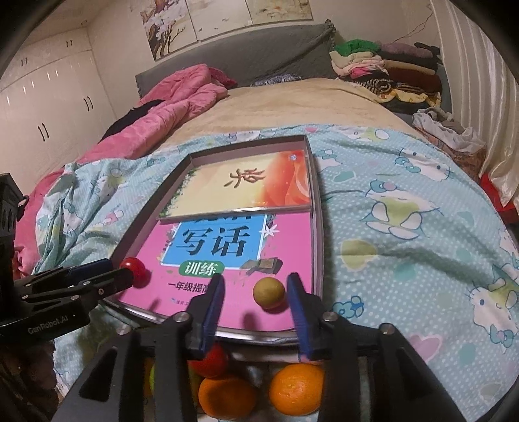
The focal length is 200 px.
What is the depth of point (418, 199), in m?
0.161
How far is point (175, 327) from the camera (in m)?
0.066
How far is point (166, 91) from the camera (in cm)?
130.9
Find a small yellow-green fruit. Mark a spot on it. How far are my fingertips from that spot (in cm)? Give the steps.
Where the fingertips would meet: at (259, 282), depth ≈ 12.9 cm
Small yellow-green fruit: at (269, 292), depth ≈ 13.2 cm
Ahead = object depth − fingertip depth = 13.2 − 12.9 = 0.3 cm
Right of the fingertips ≈ 0.7 cm
Down from the fingertips ≈ 0.8 cm
Total distance = √(ahead² + right² + down²) = √(0.3² + 0.7² + 0.8²) = 1.1 cm
